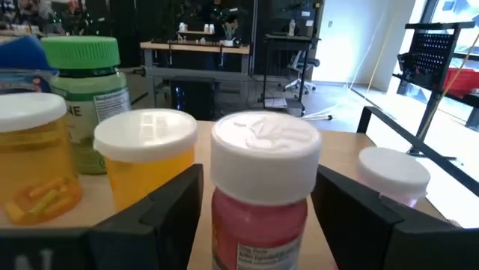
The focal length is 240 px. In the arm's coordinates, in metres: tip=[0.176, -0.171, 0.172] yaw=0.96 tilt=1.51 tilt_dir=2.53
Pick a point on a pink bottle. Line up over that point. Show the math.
Pink bottle: pixel (265, 142)
Where the gripper would land: (261, 175)
Error right in the picture ≈ -0.002 m
Error up in the picture ≈ -0.026 m (measured in the arm's xy plane; from this camera angle, the point appears above the landing spot)
Picture right, in the arm's axes = (cos(yaw), sin(yaw)) = (cos(0.96), sin(0.96)) = (0.574, 0.819)
Picture up, in the arm's axes = (-sin(yaw), cos(yaw)) = (-0.819, 0.574)
Move = error right × picture right + error up × picture up = -0.002 × (0.574, 0.819) + (-0.026) × (-0.819, 0.574) = (0.020, -0.017) m
Goal = tip + move = (0.176, -0.171) + (0.020, -0.017) = (0.196, -0.188) m
Distance to move = √(0.020² + (-0.017)²) = 0.026 m
Lined up to begin with (within 0.02 m)? 0.026 ≥ 0.02, so no
